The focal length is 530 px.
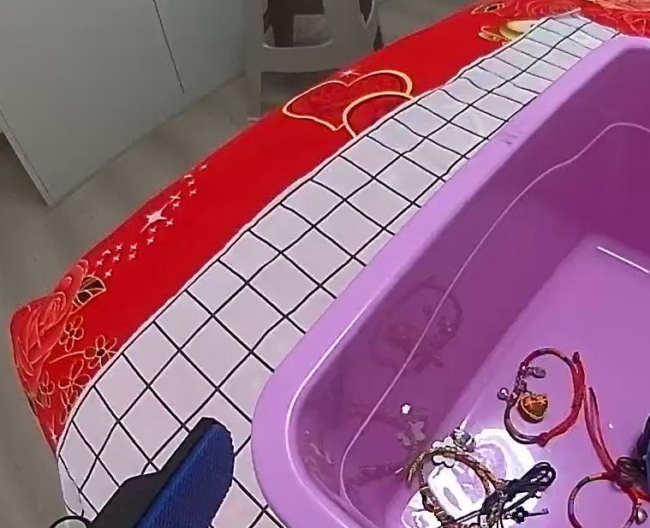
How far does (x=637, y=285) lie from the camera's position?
0.370m

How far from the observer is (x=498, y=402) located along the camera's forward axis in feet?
1.106

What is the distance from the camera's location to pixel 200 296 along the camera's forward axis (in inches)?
17.25

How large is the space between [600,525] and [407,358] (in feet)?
0.610

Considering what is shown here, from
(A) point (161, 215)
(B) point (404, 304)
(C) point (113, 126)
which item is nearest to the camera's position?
(B) point (404, 304)

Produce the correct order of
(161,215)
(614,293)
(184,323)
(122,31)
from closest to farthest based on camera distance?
(614,293)
(184,323)
(161,215)
(122,31)

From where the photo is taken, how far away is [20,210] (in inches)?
56.40

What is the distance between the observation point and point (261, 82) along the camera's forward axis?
1.410 metres

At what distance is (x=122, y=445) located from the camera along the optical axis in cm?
37.4

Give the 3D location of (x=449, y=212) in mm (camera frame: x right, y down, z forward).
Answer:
(50, -21, 209)

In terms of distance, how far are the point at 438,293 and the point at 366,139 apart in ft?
1.077

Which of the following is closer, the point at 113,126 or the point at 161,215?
the point at 161,215

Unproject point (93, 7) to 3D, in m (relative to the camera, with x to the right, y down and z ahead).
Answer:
(-0.639, -0.654, 1.165)

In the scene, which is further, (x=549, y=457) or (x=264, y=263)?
(x=264, y=263)

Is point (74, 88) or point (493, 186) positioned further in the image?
point (74, 88)

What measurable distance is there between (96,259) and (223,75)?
122.5 cm

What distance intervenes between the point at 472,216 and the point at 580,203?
0.595ft

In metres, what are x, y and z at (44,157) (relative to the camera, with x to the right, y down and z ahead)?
(-0.804, -0.292, 1.311)

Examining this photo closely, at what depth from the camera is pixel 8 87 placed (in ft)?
3.686

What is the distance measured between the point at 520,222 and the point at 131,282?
13.82 inches

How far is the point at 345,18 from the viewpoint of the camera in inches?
48.02

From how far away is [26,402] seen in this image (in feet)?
3.349

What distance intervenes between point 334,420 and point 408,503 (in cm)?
15.2
